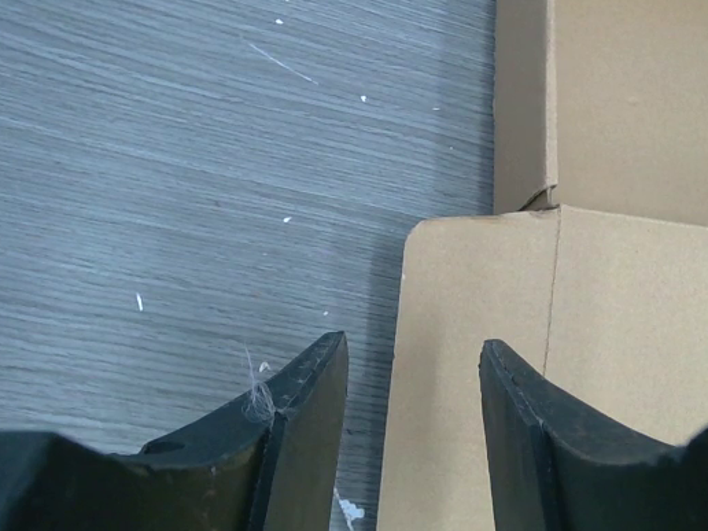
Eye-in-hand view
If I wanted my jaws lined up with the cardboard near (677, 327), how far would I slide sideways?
Right by 0.102m
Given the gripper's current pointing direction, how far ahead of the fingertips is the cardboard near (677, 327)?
Around 0.036m
